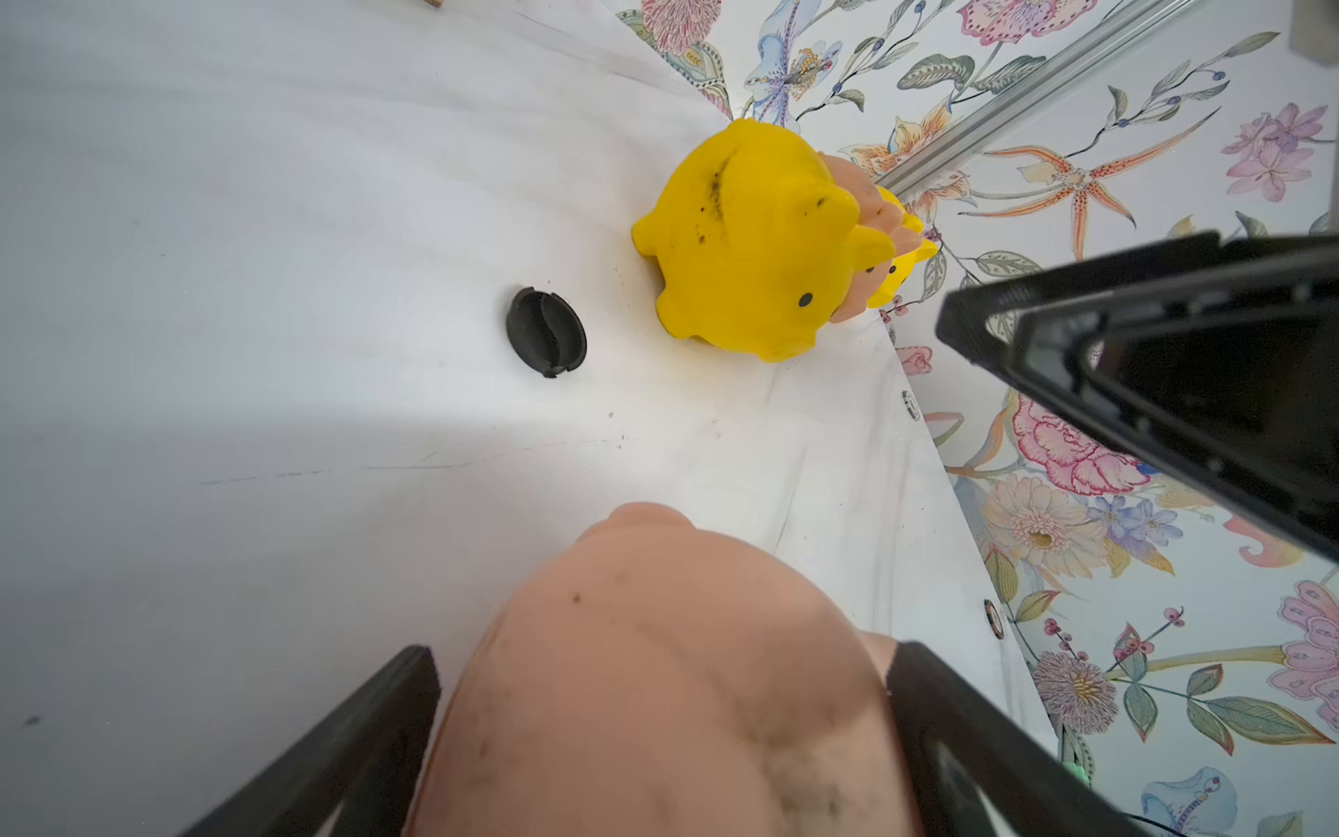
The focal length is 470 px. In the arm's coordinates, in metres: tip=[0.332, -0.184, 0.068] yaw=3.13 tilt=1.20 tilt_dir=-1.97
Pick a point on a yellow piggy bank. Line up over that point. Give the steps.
Yellow piggy bank: pixel (755, 239)
Spot straight below the gripper: (507, 690)
Error right in the picture ≈ 0.051 m
Error up in the picture ≈ 0.165 m
Picture right, in the arm's axes = (cos(yaw), sin(yaw)) = (cos(3.13), sin(3.13)) = (-1.000, 0.012)
Picture up, in the arm's axes = (-sin(yaw), cos(yaw)) = (-0.012, -1.000)
Move = error right * picture right + error up * picture up = 0.051 * (-1.000, 0.012) + 0.165 * (-0.012, -1.000) = (-0.053, -0.164) m
New position = tip + move = (0.332, -0.184) + (-0.053, -0.164) = (0.279, -0.348) m
Distance to move = sqrt((-0.053)^2 + (-0.164)^2) = 0.172 m
Lined up before moving (within 0.02 m)? 0.172 >= 0.02, so no
